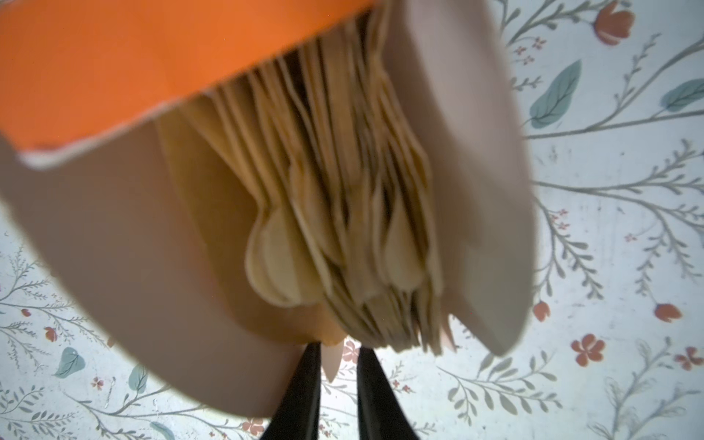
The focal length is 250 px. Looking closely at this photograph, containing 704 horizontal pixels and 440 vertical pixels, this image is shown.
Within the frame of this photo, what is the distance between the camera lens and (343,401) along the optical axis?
6.25 inches

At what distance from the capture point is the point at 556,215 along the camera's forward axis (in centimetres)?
12.5

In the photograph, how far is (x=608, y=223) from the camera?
122mm

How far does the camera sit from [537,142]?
122 mm

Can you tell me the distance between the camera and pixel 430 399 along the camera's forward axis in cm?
15.0

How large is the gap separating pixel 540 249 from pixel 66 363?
33.3 cm

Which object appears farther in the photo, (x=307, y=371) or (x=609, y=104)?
(x=609, y=104)

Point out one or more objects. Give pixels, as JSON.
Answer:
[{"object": "orange box", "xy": [114, 57]}, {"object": "paper filters", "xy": [343, 228]}]

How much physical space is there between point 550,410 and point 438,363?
0.065m

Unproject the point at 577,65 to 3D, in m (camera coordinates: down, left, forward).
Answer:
(-0.065, -0.111, 0.115)

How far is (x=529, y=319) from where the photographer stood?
0.134 meters

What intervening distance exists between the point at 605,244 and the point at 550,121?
0.211ft

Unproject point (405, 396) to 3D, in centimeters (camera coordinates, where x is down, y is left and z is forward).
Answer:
(10.5, -4.1, 15.2)

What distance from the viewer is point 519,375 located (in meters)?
0.140

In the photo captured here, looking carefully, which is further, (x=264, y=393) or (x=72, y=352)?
(x=72, y=352)

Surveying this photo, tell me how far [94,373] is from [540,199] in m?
0.318

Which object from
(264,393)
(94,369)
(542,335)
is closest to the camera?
(264,393)

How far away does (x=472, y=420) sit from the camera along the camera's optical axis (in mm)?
148
